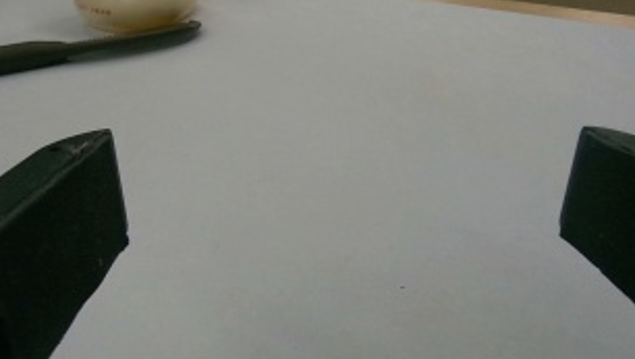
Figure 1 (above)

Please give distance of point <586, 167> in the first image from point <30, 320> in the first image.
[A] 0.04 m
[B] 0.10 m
[B]
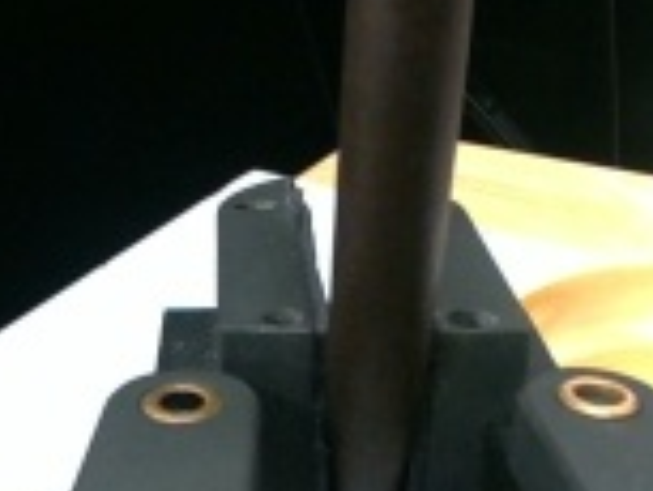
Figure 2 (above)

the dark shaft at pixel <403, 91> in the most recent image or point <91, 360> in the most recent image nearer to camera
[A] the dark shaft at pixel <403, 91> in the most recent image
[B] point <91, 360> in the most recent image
[A]
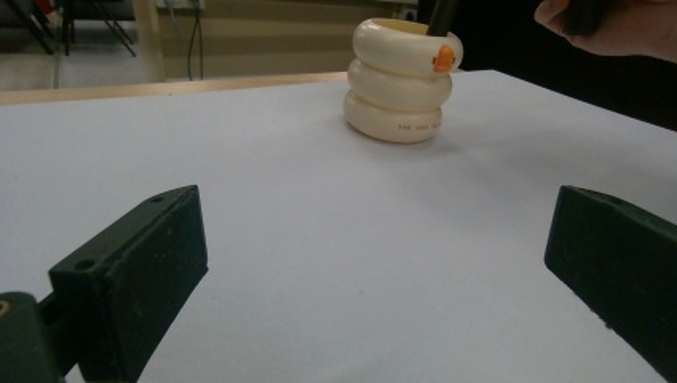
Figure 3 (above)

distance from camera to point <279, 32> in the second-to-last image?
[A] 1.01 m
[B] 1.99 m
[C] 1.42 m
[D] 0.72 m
[C]
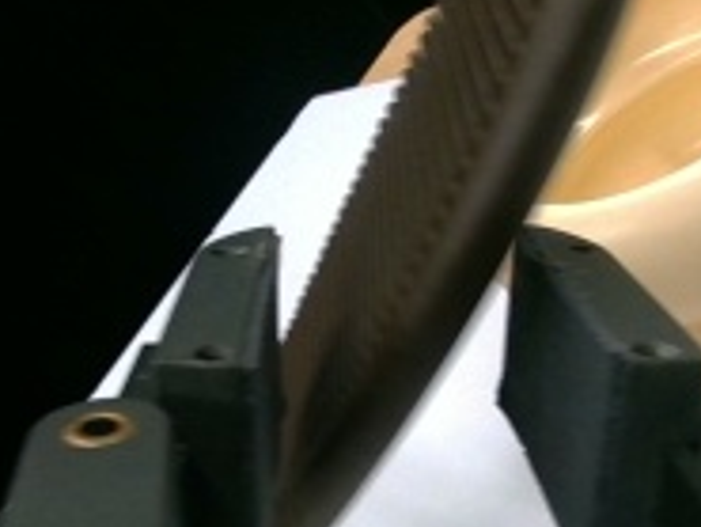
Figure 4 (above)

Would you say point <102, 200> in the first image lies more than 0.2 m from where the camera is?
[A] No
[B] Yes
[A]
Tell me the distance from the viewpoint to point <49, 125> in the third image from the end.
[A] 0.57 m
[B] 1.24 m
[B]
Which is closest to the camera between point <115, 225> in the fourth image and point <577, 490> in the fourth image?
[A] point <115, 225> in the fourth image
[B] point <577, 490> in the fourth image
[B]
